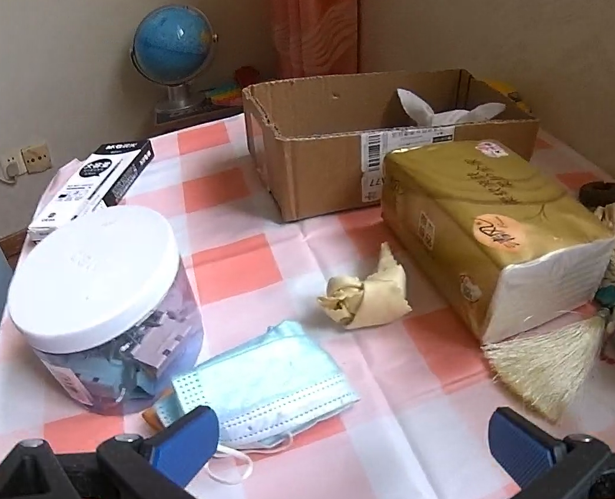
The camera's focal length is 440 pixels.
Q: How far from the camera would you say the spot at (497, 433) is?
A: Approx. 0.120 m
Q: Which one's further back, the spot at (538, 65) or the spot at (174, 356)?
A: The spot at (538, 65)
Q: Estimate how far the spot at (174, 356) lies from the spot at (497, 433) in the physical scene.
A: Approx. 0.172 m
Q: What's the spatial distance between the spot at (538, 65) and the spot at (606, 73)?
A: Approx. 0.108 m
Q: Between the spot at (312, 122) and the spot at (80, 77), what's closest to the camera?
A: The spot at (312, 122)
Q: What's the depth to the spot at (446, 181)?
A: Approx. 0.259 m
